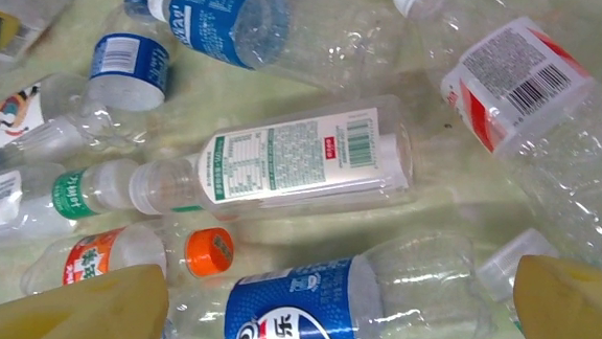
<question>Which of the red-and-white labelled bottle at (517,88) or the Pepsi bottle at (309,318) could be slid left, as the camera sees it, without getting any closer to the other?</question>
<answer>the Pepsi bottle</answer>
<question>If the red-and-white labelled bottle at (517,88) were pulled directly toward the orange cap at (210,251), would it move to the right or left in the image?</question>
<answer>left</answer>
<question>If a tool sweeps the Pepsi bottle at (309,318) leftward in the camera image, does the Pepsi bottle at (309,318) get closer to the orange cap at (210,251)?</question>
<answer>yes</answer>
